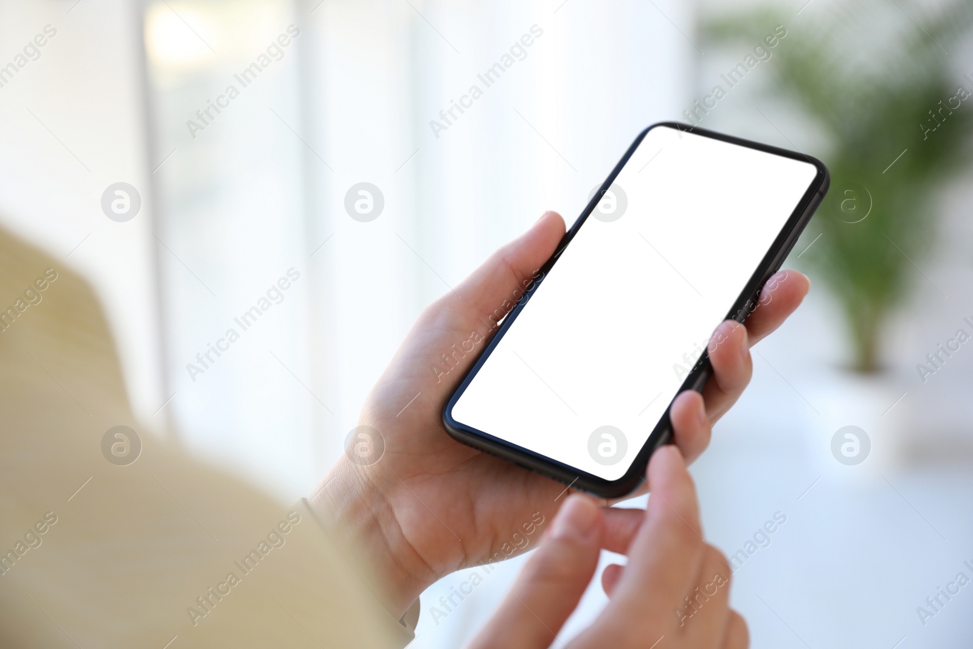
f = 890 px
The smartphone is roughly 6.5cm across.
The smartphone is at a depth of 29.4cm.
